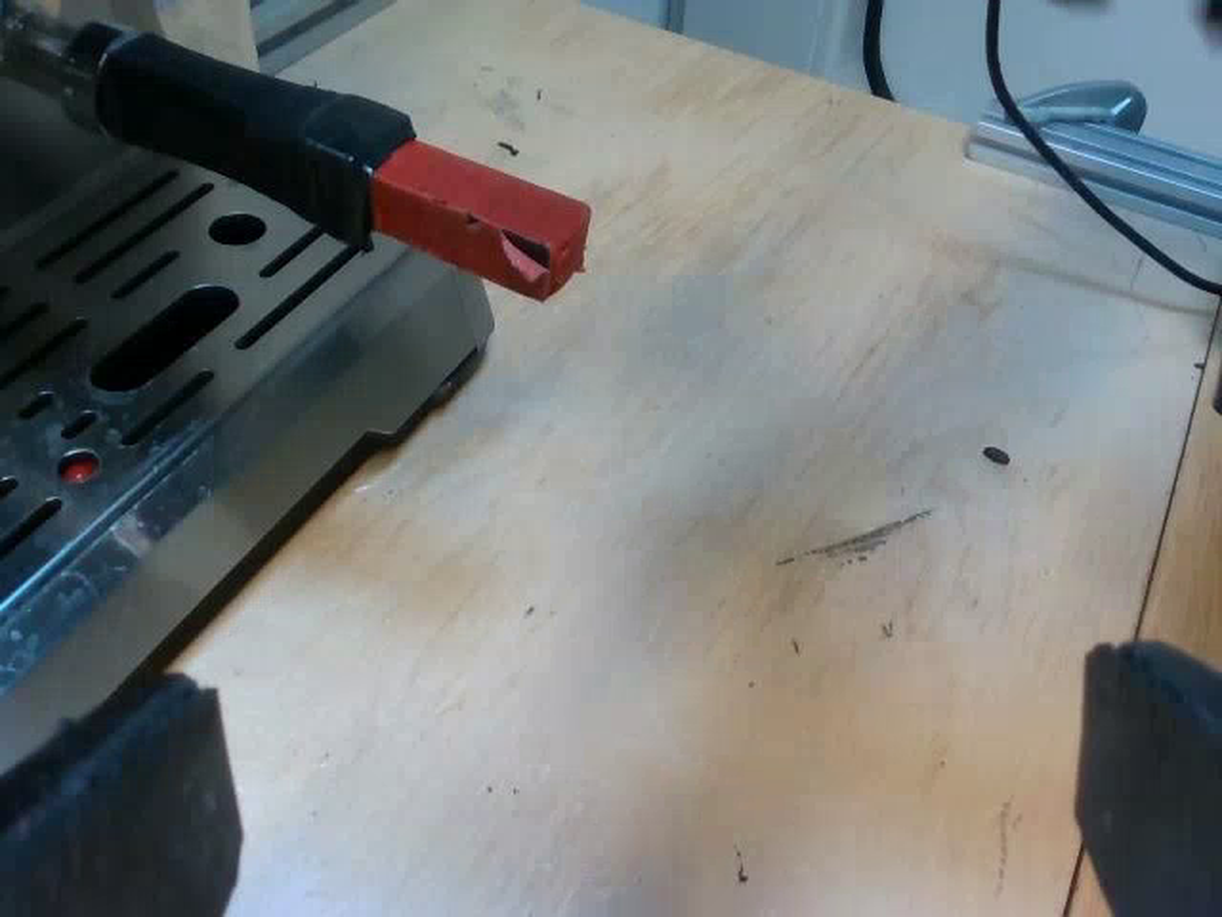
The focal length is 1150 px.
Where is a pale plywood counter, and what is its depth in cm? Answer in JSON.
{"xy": [766, 383], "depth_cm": 45.8}
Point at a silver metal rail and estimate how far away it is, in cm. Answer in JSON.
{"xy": [1098, 161], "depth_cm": 55.9}
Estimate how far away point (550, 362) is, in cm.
45.4
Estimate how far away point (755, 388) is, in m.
0.454
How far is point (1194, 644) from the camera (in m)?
0.384
